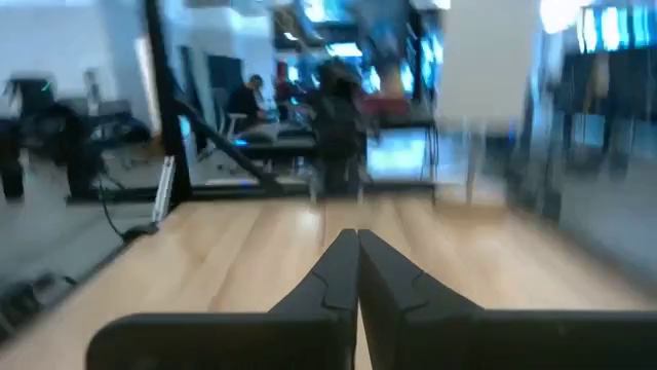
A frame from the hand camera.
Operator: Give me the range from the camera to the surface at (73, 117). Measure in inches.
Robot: 28.6 in
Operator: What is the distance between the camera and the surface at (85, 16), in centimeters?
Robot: 374.7 cm
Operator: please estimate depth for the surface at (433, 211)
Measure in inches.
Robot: 24.1 in
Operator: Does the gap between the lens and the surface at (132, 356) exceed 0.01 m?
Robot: yes
